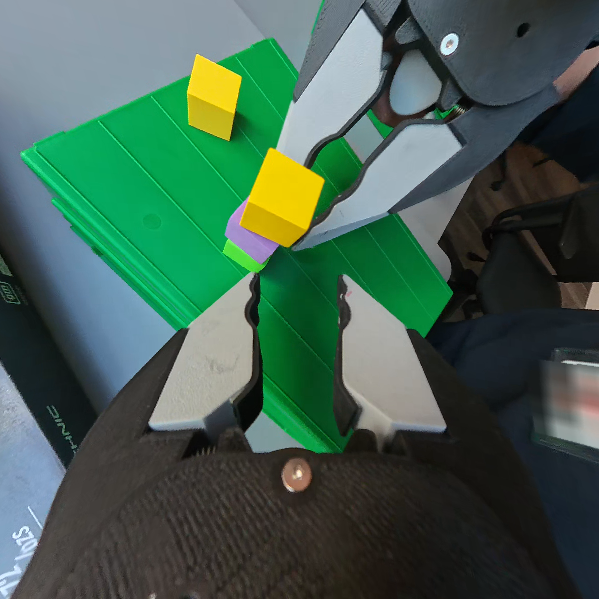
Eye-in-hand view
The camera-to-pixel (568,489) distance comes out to 0.173 m.
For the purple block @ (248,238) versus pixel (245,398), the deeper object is the purple block @ (248,238).
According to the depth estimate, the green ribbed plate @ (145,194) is 0.145 m from the camera.
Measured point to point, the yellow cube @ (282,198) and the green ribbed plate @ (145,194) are 0.098 m apart.
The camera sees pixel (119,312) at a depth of 0.220 m.
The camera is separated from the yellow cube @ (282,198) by 0.096 m.
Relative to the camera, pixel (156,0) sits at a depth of 0.256 m.
